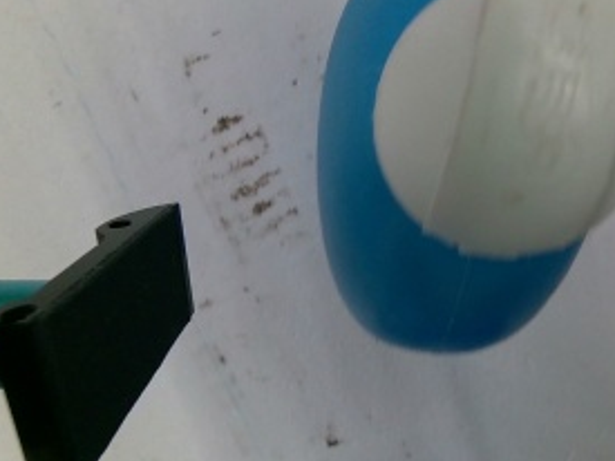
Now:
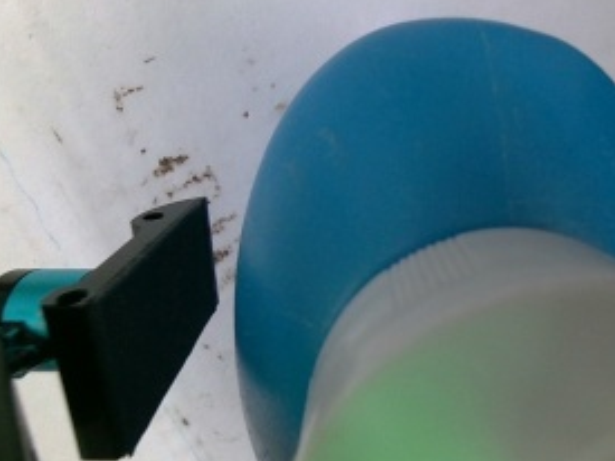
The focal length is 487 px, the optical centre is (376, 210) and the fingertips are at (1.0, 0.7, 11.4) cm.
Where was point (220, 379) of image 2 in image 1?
[256, 321]
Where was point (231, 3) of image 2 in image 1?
out of view
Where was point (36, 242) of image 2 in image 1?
[108, 188]
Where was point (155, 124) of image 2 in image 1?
[217, 88]
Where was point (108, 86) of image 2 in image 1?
[180, 54]
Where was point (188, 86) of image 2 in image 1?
[247, 56]
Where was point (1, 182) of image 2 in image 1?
[84, 133]
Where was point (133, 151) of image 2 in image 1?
[196, 110]
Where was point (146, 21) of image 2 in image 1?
[216, 0]
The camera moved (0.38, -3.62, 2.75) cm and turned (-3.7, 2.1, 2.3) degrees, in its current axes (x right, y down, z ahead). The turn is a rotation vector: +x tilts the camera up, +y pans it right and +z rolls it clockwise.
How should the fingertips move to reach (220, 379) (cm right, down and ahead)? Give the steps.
In image 1: (256, 321)
Lens distortion: small
Without the rotation = (256, 321) rotated by (3.7, -2.1, -2.3) degrees = (242, 294)
Parallax in y = 294 - 379 = -85 px
Pixels from centre = 294 - 210 = 84 px
Depth = (focal length · move down - pixels from centre · move ahead) / parallax = (487 · (-3.62) - 84 · 2.75) / (-85) = (-1762.94 - 231) / (-85) = -1993.94 / (-85) = 23.5 cm
Right of the camera = (x - centre x) · depth / focal length = (220 - 376) · 23.5 / 487 = -7.5 cm
Down from the camera = (y - centre y) · depth / focal length = (379 - 210) · 23.5 / 487 = 8.2 cm
Offset = (right, down, depth) - fingertips = (-7.5, 8.2, 23.5) - (1.0, 0.7, 11.4) = (-8.5, 7.5, 12.1) cm
Between the fingers? no
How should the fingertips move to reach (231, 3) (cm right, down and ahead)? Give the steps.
In image 1: out of view, so can't triangulate
Depth ≈ 19.9 cm
Right of the camera = (x - centre x) · depth / focal length = (231 - 376) · 19.9 / 487 = -5.9 cm
Down from the camera = (y - centre y) · depth / focal length = (3 - 210) · 19.9 / 487 = -8.5 cm
Offset = (right, down, depth) - fingertips = (-5.9, -8.5, 19.9) - (1.0, 0.7, 11.4) = (-6.9, -9.2, 8.5) cm
Between the fingers? no
